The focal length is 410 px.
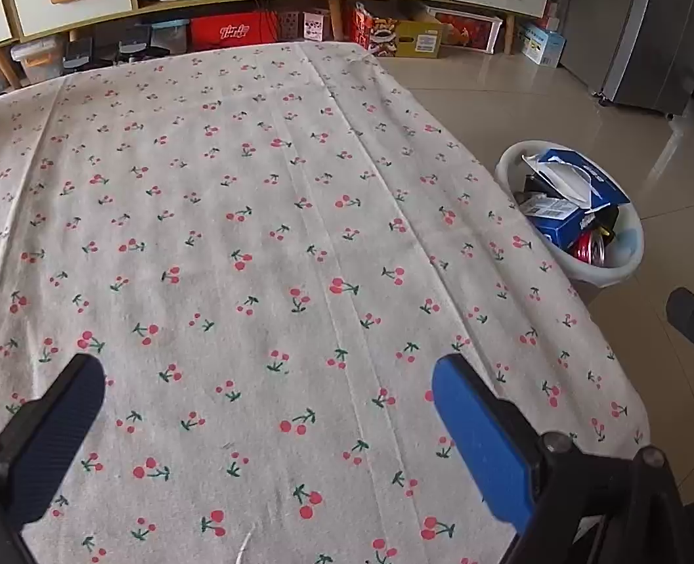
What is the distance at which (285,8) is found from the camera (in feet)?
3.57

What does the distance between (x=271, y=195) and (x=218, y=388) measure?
5.87 inches

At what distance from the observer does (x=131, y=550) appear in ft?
0.47

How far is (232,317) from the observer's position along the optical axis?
22.7cm

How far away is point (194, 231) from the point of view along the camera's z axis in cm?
25.9

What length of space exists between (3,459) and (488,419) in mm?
104

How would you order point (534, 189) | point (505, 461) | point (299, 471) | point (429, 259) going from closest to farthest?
point (505, 461) < point (299, 471) < point (429, 259) < point (534, 189)

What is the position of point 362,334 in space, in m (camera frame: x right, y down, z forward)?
(0.010, 0.030, 0.232)

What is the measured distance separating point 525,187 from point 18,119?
1.852ft

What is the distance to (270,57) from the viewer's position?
415 millimetres

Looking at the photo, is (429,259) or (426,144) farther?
(426,144)

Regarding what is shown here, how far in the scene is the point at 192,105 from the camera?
13.61 inches

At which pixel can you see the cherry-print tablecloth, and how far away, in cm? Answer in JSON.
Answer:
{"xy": [218, 227], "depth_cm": 26.4}

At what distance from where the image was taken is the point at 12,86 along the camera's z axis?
0.86m

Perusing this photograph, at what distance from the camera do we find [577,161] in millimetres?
344

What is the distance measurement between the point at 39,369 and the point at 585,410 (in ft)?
1.11

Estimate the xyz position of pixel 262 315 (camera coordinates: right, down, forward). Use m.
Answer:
(-0.049, 0.020, 0.231)

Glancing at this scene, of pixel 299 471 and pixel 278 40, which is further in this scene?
pixel 278 40
